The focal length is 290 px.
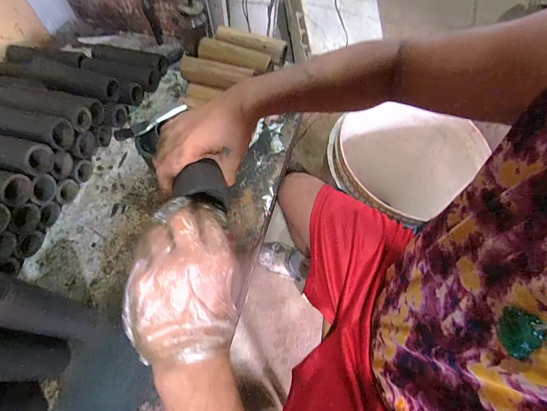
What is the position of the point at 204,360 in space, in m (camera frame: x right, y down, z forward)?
(-0.053, 0.119, 0.221)

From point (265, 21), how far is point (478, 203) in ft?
3.248

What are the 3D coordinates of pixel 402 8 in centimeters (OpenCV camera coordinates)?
(65.3, -99.5, 145.9)

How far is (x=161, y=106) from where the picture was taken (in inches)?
28.11

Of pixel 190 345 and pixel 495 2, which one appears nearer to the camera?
pixel 190 345

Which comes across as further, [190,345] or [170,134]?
[170,134]

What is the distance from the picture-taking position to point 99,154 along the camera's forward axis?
0.640 m

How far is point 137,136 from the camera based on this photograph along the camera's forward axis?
53.4cm

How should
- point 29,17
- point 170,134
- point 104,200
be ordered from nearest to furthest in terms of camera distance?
point 170,134, point 104,200, point 29,17

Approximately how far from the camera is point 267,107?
13.18 inches

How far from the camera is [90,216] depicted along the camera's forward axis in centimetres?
56.3

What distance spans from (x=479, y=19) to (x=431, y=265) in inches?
70.89

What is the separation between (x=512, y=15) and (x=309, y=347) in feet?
5.788

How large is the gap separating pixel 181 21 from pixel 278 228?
72.4cm

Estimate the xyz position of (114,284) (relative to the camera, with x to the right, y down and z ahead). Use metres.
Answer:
(-0.275, 0.136, 0.498)

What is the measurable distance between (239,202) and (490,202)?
0.416 meters

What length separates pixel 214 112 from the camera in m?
0.313

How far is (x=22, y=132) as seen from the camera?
0.496m

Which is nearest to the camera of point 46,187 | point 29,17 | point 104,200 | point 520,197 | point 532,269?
point 532,269

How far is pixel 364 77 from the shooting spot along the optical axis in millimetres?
356

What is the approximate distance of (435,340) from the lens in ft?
0.961

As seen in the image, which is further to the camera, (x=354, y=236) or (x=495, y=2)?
(x=495, y=2)

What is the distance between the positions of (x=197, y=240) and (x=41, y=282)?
17.00 inches
